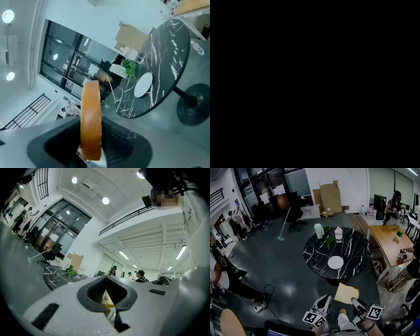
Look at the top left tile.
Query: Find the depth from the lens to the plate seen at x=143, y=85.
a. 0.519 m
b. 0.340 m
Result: a
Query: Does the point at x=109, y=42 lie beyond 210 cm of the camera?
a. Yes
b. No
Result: a
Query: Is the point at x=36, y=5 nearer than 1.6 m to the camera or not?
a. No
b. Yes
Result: a
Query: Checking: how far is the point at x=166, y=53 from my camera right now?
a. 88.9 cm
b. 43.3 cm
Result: b
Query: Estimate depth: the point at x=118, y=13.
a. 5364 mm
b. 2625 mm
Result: b
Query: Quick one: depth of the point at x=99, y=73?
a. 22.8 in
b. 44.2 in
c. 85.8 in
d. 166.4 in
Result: d
